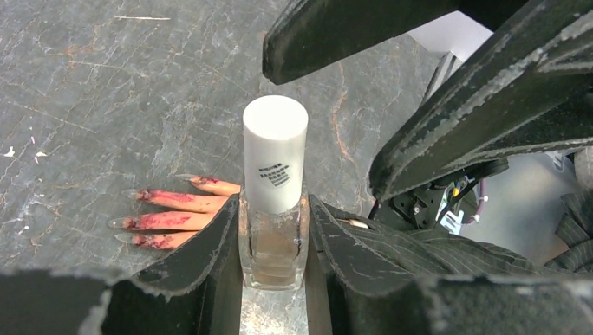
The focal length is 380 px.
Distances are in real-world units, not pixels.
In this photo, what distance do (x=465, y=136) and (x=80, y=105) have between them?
1.358ft

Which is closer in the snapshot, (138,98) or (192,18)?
(138,98)

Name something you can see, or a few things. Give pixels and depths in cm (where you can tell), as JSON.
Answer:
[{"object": "nails", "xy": [118, 223], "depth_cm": 35.9}, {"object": "small clear bottle", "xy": [275, 254]}, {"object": "white cap", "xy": [275, 151], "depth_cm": 8.6}]

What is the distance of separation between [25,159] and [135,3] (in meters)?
0.246

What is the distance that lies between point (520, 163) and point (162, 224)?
0.635 metres

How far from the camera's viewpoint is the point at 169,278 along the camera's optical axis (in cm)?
7.2

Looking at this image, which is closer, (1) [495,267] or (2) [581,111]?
(2) [581,111]

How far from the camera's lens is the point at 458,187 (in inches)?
22.77

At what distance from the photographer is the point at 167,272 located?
7.6 cm

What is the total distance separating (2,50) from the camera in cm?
37.2

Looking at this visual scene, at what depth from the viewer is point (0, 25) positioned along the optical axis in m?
0.381

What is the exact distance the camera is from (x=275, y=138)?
3.29 inches

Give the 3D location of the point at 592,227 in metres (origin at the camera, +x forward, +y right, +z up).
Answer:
(0.626, 0.479, -0.096)

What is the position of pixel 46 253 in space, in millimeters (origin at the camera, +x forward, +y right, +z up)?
(322, -222, -76)

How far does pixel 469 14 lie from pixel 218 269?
0.382ft

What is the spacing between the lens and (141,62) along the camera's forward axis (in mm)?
439

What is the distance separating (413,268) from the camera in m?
0.448

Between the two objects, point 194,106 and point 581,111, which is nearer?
point 581,111
